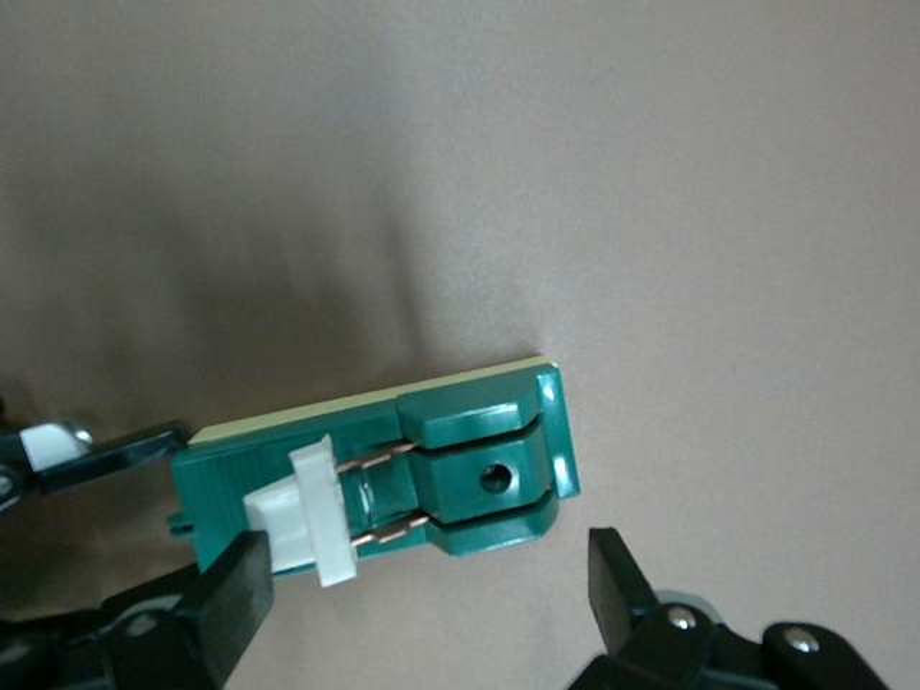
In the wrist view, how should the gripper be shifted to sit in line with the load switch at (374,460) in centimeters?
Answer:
left 1.4, then up 2.9
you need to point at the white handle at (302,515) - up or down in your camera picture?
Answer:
up
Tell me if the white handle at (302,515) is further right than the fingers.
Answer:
No.
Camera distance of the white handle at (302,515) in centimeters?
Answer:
14.9
